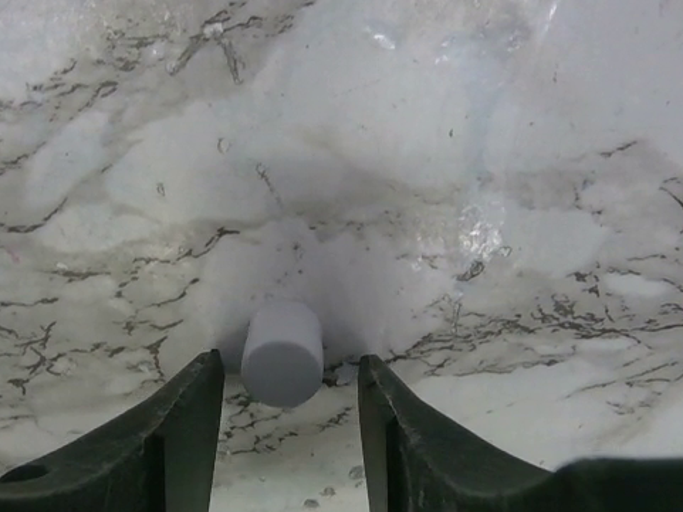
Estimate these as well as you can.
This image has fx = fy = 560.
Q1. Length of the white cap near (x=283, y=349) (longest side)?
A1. 0.027 meters

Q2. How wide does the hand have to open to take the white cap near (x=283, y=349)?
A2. 0.019 meters

